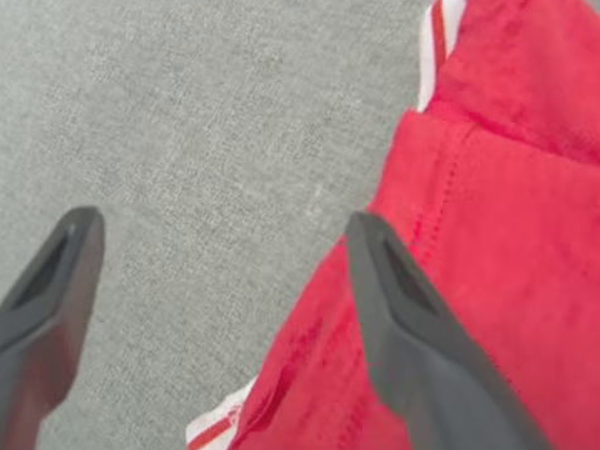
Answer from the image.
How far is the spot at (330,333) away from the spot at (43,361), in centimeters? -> 8.6 centimeters
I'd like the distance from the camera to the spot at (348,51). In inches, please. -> 8.4 inches
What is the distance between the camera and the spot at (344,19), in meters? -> 0.219 meters
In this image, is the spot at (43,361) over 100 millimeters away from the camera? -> no
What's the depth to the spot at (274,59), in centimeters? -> 22.6 centimeters
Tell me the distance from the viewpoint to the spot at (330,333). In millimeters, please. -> 154 millimeters
